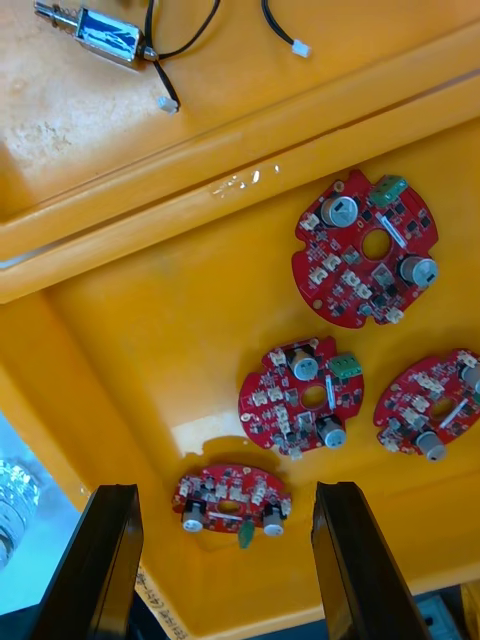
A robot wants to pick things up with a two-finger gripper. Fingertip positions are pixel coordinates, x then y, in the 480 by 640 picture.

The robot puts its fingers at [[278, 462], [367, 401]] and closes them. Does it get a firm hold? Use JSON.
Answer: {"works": true}

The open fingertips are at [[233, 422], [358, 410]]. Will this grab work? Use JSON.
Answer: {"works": true}

